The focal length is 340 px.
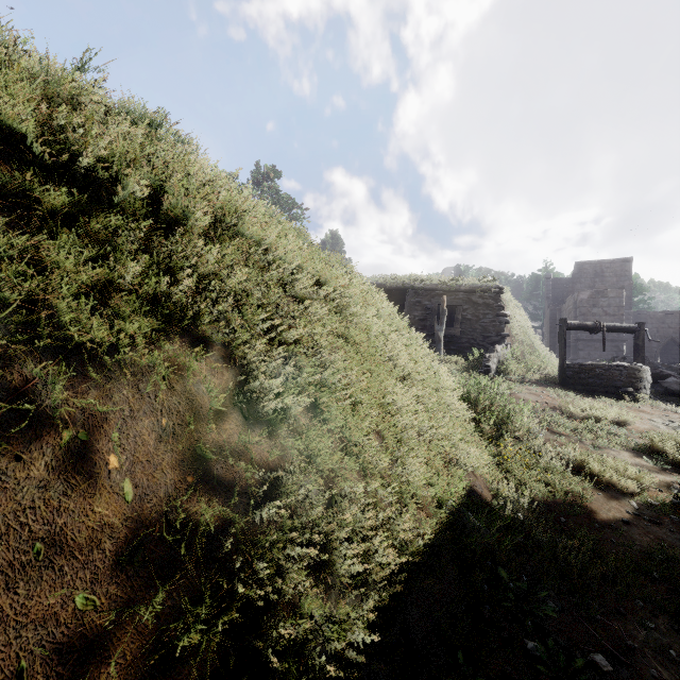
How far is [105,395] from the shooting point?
4.58 feet

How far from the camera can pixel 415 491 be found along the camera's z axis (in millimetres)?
2432

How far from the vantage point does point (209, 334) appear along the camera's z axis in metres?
1.87

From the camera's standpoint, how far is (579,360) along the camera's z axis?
945 inches

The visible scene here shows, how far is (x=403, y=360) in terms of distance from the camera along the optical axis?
403 cm

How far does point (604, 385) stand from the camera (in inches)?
340

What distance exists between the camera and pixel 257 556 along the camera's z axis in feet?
4.72

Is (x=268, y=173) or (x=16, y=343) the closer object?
(x=16, y=343)

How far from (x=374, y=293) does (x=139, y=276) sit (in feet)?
10.7

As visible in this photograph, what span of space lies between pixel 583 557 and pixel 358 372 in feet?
7.68

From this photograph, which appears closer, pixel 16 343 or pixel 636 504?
pixel 16 343

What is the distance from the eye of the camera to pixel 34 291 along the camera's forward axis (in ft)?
4.39

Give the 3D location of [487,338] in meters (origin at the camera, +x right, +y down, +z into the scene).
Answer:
(5.32, -0.06, 12.28)

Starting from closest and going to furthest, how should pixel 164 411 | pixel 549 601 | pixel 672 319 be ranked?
pixel 164 411 < pixel 549 601 < pixel 672 319

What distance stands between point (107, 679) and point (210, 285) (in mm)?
1590

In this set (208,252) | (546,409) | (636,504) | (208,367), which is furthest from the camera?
(546,409)

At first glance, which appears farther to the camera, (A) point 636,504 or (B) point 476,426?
(B) point 476,426

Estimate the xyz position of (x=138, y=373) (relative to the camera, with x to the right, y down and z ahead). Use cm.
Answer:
(-90, 15, 152)

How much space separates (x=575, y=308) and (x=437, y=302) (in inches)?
703

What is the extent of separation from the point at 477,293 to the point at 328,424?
12002 mm

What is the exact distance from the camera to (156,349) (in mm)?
1626

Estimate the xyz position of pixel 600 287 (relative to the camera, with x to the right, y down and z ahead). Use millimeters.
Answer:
(18365, -3703, 23938)

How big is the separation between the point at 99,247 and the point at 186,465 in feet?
3.57
